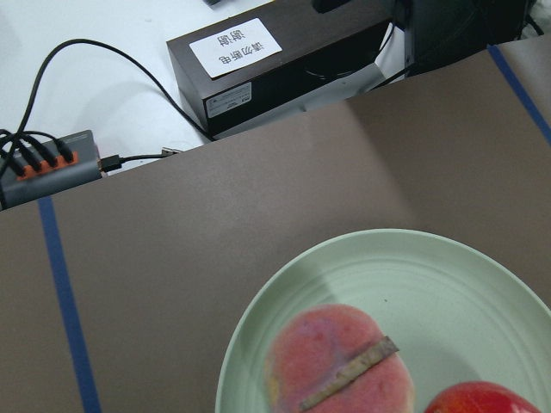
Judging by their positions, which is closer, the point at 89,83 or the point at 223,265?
the point at 223,265

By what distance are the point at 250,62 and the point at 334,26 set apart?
0.096m

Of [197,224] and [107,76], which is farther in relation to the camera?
[107,76]

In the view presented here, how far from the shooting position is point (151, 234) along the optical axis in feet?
0.961

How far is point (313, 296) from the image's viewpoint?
273 millimetres

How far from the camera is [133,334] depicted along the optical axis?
0.268 meters

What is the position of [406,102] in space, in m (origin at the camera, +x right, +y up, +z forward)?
(0.114, 0.089, 0.346)

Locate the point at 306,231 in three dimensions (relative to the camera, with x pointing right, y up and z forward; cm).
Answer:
(2.3, -2.0, 29.9)

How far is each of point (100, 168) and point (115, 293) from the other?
144mm

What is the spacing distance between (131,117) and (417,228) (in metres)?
0.309

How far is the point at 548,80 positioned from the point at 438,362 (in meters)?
0.279

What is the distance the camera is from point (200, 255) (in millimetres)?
289

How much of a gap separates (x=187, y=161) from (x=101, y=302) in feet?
0.397

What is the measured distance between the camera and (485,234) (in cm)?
30.6

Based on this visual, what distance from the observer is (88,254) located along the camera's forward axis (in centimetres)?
28.5

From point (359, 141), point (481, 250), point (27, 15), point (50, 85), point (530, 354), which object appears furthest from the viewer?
point (27, 15)

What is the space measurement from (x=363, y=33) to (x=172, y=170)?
0.244 meters

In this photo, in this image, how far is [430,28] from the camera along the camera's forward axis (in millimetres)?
366

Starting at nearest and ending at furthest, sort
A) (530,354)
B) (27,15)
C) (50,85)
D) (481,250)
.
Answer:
(530,354) → (481,250) → (50,85) → (27,15)

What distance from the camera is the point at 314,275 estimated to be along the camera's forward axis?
0.899ft

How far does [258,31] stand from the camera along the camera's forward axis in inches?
15.43

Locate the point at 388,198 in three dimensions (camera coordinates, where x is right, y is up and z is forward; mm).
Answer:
(89, 5, 312)

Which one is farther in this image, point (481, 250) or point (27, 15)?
point (27, 15)
